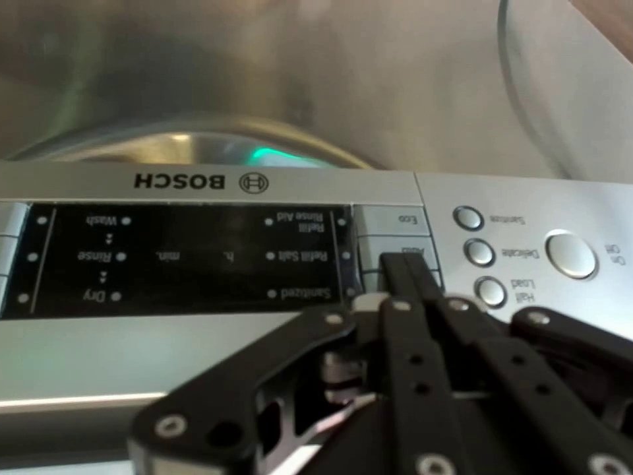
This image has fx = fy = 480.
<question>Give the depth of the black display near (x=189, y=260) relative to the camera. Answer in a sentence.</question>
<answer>The camera is separated from the black display near (x=189, y=260) by 17 centimetres.</answer>
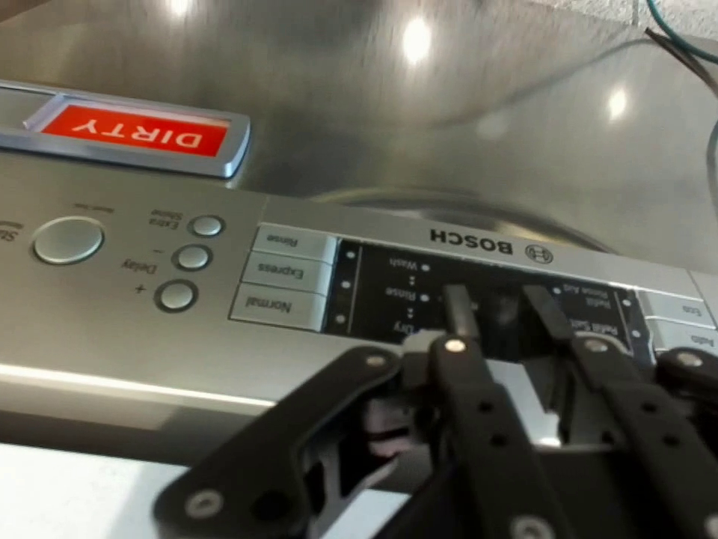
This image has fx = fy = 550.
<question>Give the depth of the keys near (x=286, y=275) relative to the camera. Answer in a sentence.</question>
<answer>The camera is separated from the keys near (x=286, y=275) by 19 centimetres.</answer>
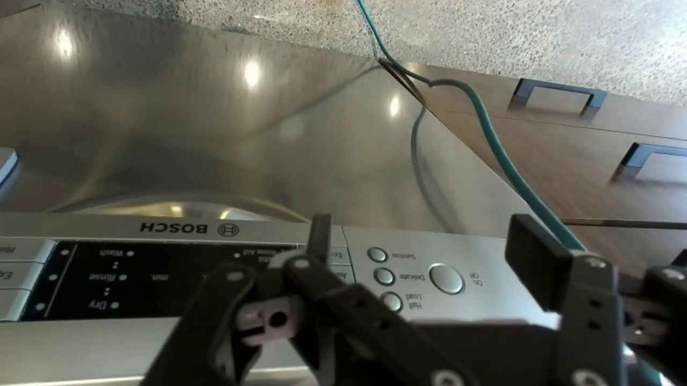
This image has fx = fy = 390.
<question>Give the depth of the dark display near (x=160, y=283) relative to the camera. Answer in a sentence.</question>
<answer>The camera is separated from the dark display near (x=160, y=283) by 19 centimetres.</answer>
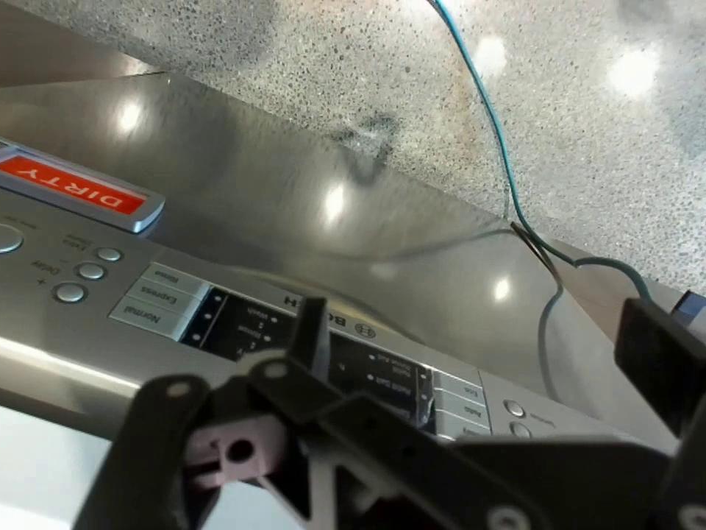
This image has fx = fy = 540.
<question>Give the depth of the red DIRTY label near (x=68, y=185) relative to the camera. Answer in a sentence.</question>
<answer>The camera is separated from the red DIRTY label near (x=68, y=185) by 31 centimetres.</answer>
